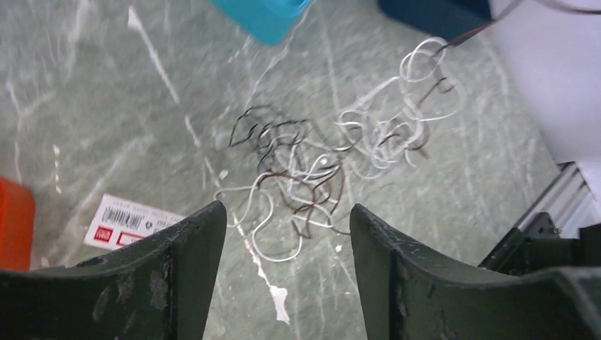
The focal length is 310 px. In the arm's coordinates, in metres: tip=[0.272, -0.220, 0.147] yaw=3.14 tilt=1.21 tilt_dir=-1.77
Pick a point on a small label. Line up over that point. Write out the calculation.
Small label: pixel (126, 221)
Going straight down, the gripper lands at: (220, 230)
Gap right in the image ≈ -0.075 m
Gap up in the image ≈ 0.002 m
Image right, in the arm's axes = (cos(yaw), sin(yaw)) = (cos(3.14), sin(3.14)) = (-1.000, 0.002)
Image up, in the arm's axes = (-sin(yaw), cos(yaw)) = (-0.002, -1.000)
Move = gap right · image right + gap up · image up = -0.075 · (-1.000, 0.002) + 0.002 · (-0.002, -1.000) = (0.075, -0.002) m
Target = tip + move = (0.272, -0.220) + (0.075, -0.002) = (0.347, -0.222) m
Length of the move = √(0.075² + (-0.002)²) = 0.075 m
Lined up before the move (within 0.02 m)? 0.075 ≥ 0.02, so no
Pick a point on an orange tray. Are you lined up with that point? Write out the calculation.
Orange tray: pixel (18, 207)
Going straight down, the gripper lands at: (220, 230)
Gap right in the image ≈ -0.134 m
Gap up in the image ≈ 0.006 m
Image right, in the arm's axes = (cos(yaw), sin(yaw)) = (cos(3.14), sin(3.14)) = (-1.000, 0.002)
Image up, in the arm's axes = (-sin(yaw), cos(yaw)) = (-0.002, -1.000)
Move = gap right · image right + gap up · image up = -0.134 · (-1.000, 0.002) + 0.006 · (-0.002, -1.000) = (0.134, -0.006) m
Target = tip + move = (0.272, -0.220) + (0.134, -0.006) = (0.406, -0.226) m
Length of the move = √(0.134² + (-0.006)²) = 0.134 m
Lined up (within 0.02 m)? 0.134 ≥ 0.02, so no
